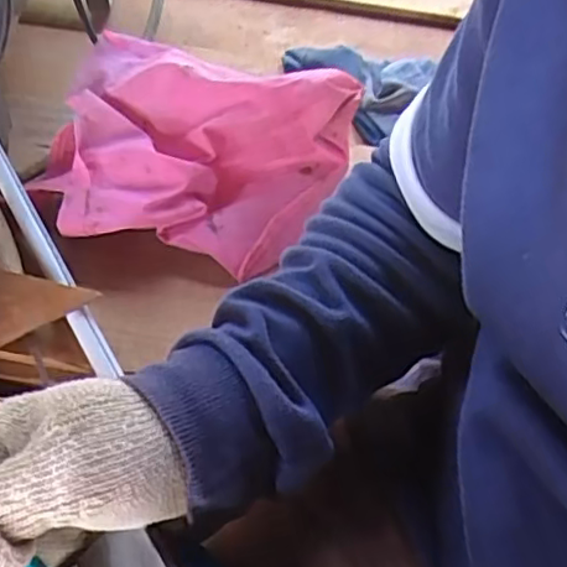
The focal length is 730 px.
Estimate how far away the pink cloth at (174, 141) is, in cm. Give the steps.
Endpoints: (68, 98), (348, 171)
True size ≈ 27.3 cm
Size in pixels = √((348 − 68)² + (171 − 98)²) = 289 px
Depth = focal length × true size / size in pixels = 730 × 27.3 / 289 = 69.0 cm
